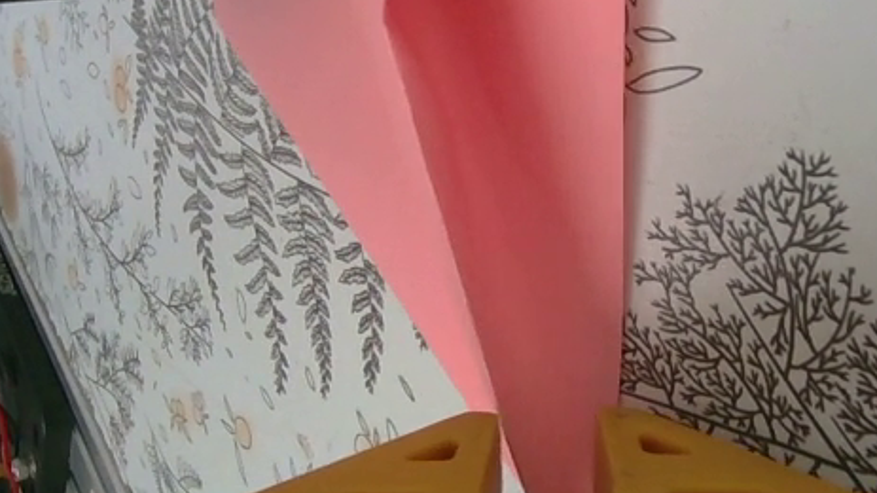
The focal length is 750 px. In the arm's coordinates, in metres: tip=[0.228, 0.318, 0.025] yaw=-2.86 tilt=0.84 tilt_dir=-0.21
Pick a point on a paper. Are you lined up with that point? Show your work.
Paper: at (425, 25)
Going straight down, the gripper lands at: (591, 426)
Offset right in the picture ≈ -0.031 m
Offset up in the picture ≈ 0.054 m
Picture right, in the arm's axes = (cos(yaw), sin(yaw)) = (cos(-2.86), sin(-2.86)) = (-0.961, -0.278)
Picture up, in the arm's axes = (-sin(yaw), cos(yaw)) = (0.278, -0.961)
Move = offset right × picture right + offset up × picture up = -0.031 × (-0.961, -0.278) + 0.054 × (0.278, -0.961) = (0.045, -0.043) m
Goal = tip + move = (0.228, 0.318) + (0.045, -0.043) = (0.273, 0.275) m
Length of the move = √(0.045² + (-0.043)²) = 0.062 m
Lined up (within 0.02 m)? 0.062 ≥ 0.02, so no
